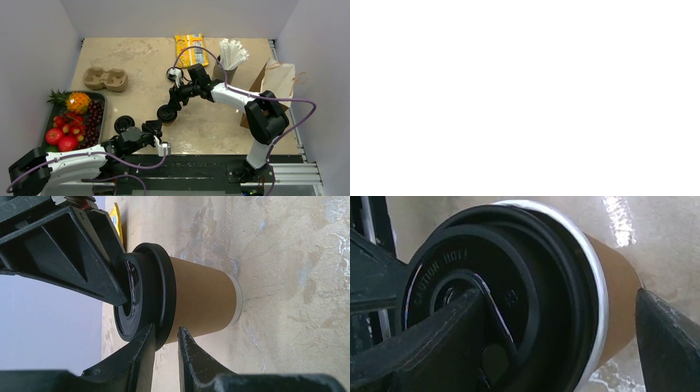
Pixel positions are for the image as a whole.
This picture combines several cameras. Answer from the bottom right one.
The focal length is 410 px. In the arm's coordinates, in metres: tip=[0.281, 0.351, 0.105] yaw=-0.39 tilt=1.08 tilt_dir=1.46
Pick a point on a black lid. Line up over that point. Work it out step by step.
Black lid: at (506, 317)
Going straight down, the gripper lands at: (560, 298)
Gap right in the picture ≈ -0.013 m
Gap up in the picture ≈ -0.007 m
Picture right, in the arm's axes = (cos(yaw), sin(yaw)) = (cos(-0.39), sin(-0.39)) = (0.925, -0.380)
Picture up, in the arm's axes = (-sin(yaw), cos(yaw)) = (0.380, 0.925)
Move = gap right × picture right + gap up × picture up = -0.013 × (0.925, -0.380) + (-0.007) × (0.380, 0.925) = (-0.015, -0.002) m
New position = tip + move = (0.281, 0.351) + (-0.015, -0.002) = (0.266, 0.349) m
Distance to move = √((-0.015)² + (-0.002)²) = 0.015 m
Lined up already (within 0.02 m)? 0.015 < 0.02, so yes
